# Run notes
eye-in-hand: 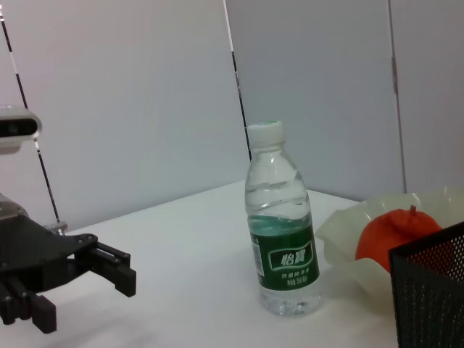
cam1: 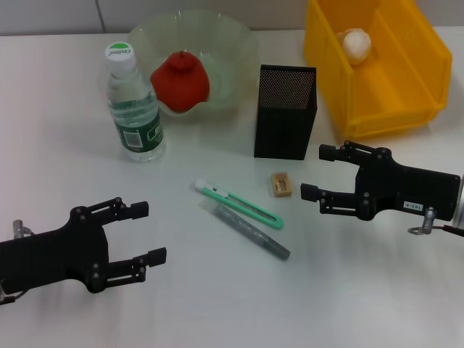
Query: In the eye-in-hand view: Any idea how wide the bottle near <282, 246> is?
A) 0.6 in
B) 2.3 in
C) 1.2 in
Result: B
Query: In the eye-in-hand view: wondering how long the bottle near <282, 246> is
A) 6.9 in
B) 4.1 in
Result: A
